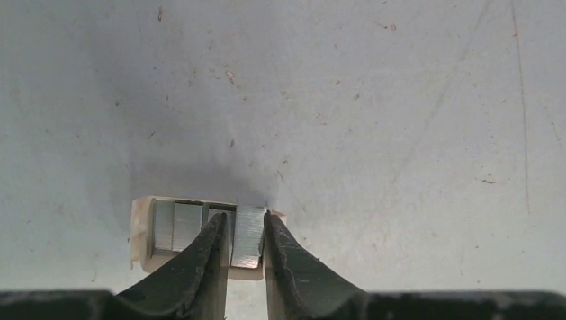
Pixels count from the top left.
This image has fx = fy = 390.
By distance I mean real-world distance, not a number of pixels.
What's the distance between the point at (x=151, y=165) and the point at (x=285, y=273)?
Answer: The point at (x=285, y=273) lies at a distance from the point at (x=151, y=165) of about 104 millimetres.
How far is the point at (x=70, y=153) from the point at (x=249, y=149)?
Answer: Between the point at (x=70, y=153) and the point at (x=249, y=149), the distance is 80 millimetres.
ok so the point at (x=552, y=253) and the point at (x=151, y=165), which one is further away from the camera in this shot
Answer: Checking the point at (x=552, y=253) against the point at (x=151, y=165), the farther from the camera turns out to be the point at (x=552, y=253).
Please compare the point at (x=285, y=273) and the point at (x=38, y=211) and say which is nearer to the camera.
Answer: When the point at (x=285, y=273) and the point at (x=38, y=211) are compared by distance to the camera, the closer is the point at (x=285, y=273).
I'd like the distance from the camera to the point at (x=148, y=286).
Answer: The point at (x=148, y=286) appears at a camera distance of 78 millimetres.
